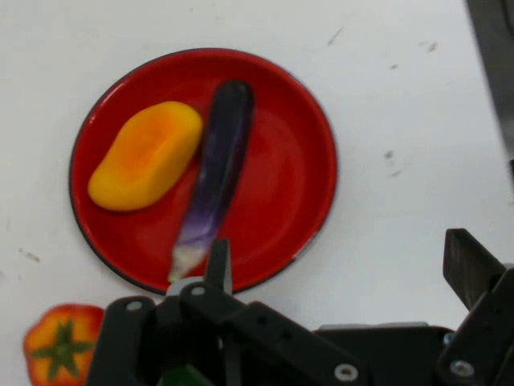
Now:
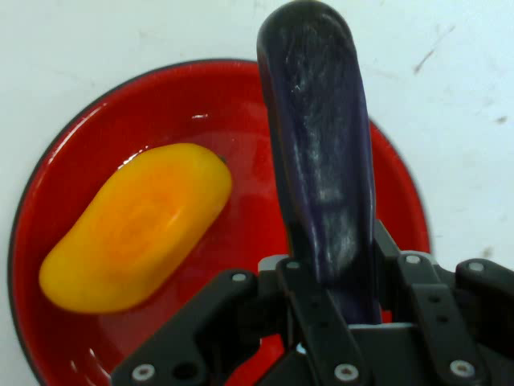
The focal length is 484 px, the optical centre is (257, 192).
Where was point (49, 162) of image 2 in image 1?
[88, 123]
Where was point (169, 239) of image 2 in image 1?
[162, 156]
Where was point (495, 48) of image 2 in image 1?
[387, 20]
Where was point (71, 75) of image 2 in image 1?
[100, 76]
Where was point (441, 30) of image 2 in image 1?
[346, 14]
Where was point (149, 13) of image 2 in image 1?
[147, 31]
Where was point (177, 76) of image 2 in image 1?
[163, 64]
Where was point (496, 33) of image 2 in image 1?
[387, 10]
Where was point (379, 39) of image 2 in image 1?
[303, 26]
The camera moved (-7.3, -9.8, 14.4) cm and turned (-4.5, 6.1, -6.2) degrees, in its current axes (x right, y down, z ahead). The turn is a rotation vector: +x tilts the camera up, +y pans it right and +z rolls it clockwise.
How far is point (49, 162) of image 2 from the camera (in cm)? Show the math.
In image 1: (88, 123)
Lens distortion: small
Corrected for the turn = (88, 123) rotated by (4.5, -6.1, 6.2) degrees = (36, 58)
Disparity in y = 58 − 162 = -104 px
Pixels from centre = 58 − 192 = -134 px
Depth = (focal length × move down − pixels from centre × move ahead) ÷ disparity = (484 × (-9.8) − (-134) × 14.4) ÷ (-104) = (-4743.2 − (-1929.6)) ÷ (-104) = -2813.6 ÷ (-104) = 27.1 cm
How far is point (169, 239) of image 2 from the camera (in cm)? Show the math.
In image 1: (162, 156)
Lens distortion: small
Corrected for the turn = (162, 156) rotated by (4.5, -6.1, 6.2) degrees = (113, 103)
Disparity in y = 103 − 239 = -136 px
Pixels from centre = 103 − 192 = -89 px
Depth = (focal length × move down − pixels from centre × move ahead) ÷ disparity = (484 × (-9.8) − (-89) × 14.4) ÷ (-136) = (-4743.2 − (-1281.6)) ÷ (-136) = -3461.6 ÷ (-136) = 25.5 cm
